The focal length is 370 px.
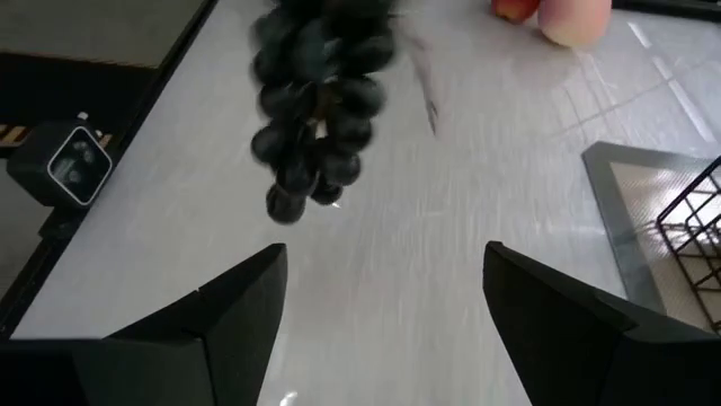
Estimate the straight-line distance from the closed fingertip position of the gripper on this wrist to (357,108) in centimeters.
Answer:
5.9

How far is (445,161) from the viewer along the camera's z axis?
32.1cm

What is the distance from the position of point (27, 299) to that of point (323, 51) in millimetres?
239

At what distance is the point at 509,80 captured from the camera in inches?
15.61

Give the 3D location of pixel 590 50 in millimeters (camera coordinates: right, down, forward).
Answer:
(282, -185, 448)

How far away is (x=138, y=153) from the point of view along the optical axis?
29.3cm

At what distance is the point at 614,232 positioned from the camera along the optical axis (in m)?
0.294

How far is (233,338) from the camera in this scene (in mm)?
70

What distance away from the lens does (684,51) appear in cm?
46.7

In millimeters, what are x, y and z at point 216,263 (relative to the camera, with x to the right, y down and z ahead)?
(-95, 41, 248)

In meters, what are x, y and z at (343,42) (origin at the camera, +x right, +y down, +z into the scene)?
(-0.006, -0.055, 0.129)

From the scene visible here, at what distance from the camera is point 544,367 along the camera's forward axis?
79 millimetres

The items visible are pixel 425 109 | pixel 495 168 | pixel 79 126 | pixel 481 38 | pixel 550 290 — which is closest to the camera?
pixel 550 290

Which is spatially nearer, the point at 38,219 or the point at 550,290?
the point at 550,290

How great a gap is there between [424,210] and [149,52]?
344mm

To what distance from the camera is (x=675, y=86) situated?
422mm

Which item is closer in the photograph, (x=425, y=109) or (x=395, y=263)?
(x=395, y=263)

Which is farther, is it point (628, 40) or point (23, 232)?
point (628, 40)

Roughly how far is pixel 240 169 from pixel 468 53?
28.8cm

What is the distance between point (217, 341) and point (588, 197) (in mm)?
332

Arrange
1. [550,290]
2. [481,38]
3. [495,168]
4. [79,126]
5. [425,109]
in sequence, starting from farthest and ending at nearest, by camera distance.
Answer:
[481,38]
[425,109]
[495,168]
[79,126]
[550,290]

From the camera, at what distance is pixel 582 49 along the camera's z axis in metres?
0.449

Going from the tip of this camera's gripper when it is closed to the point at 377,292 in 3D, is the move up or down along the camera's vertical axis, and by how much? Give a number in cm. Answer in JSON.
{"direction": "down", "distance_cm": 4.2}

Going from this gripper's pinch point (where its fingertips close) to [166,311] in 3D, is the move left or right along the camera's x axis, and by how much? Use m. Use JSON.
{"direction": "left", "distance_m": 0.046}

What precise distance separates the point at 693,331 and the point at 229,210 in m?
0.260

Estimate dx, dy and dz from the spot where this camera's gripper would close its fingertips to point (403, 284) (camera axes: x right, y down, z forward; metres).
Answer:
(0.020, 0.038, 0.143)

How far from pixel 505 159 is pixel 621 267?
122 mm
